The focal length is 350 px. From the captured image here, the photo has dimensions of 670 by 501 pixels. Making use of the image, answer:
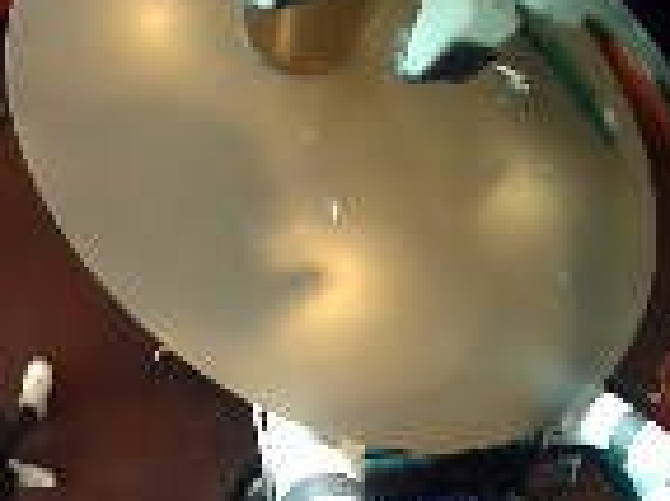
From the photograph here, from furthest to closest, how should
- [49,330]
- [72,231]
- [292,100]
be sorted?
[49,330]
[292,100]
[72,231]

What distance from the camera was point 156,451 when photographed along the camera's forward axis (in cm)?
100.7

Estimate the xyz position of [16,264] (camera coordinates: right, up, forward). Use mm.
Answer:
(-1039, 54, 905)

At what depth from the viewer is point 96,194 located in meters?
0.302

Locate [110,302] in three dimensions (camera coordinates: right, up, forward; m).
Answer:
(-0.711, -0.126, 0.999)

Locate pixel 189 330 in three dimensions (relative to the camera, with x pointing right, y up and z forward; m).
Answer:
(-0.136, -0.072, 0.320)

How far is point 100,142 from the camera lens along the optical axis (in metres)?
0.307

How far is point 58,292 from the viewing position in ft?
3.097

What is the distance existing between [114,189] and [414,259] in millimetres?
294

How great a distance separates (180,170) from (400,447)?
365 mm

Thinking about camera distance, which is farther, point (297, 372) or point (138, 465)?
point (138, 465)

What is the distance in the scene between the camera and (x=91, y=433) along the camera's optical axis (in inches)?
36.94

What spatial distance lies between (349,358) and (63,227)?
317 millimetres

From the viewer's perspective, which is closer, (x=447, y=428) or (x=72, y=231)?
(x=72, y=231)

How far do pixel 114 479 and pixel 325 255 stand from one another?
4.235 feet

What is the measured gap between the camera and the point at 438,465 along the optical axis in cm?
46.6

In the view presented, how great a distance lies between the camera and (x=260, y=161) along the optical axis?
34.4 cm

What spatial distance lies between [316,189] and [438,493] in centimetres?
43.2

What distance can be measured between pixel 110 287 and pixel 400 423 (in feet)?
1.115

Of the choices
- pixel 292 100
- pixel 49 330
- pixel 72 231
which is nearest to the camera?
pixel 72 231

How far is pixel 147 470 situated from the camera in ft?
3.250

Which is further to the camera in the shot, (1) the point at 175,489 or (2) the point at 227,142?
(1) the point at 175,489

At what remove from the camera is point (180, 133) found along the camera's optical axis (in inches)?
12.88
